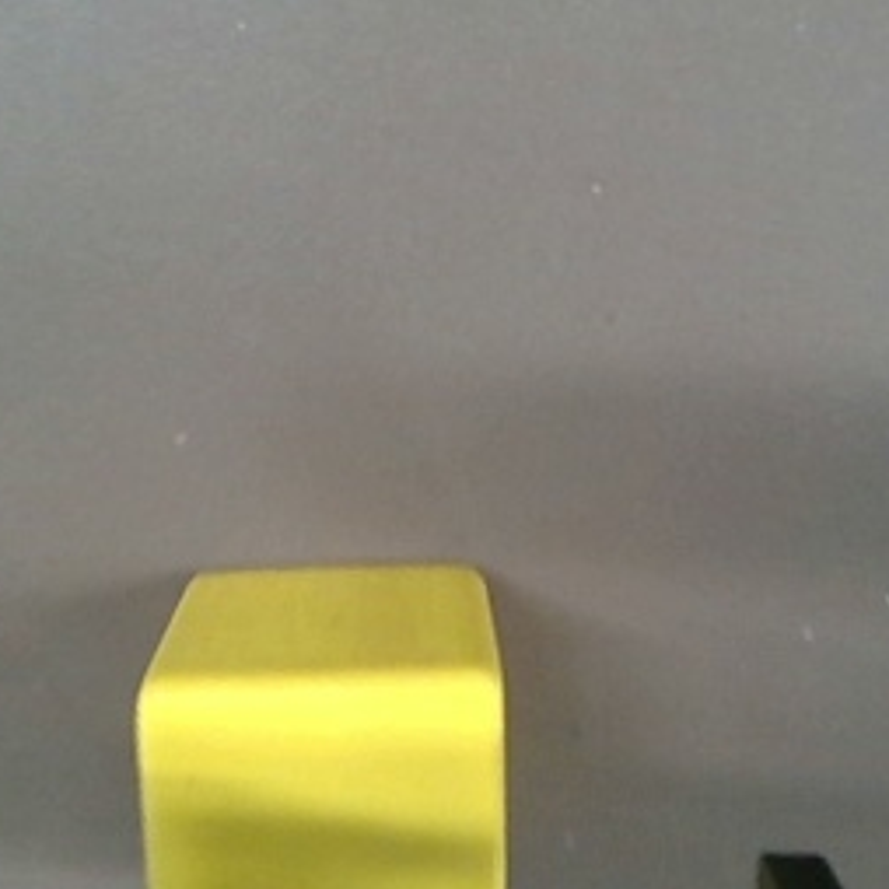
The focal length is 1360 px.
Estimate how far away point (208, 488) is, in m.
0.224
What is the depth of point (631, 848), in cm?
23.8
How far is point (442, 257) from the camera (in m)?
0.217
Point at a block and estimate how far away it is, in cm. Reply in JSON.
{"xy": [320, 782], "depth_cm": 18.2}
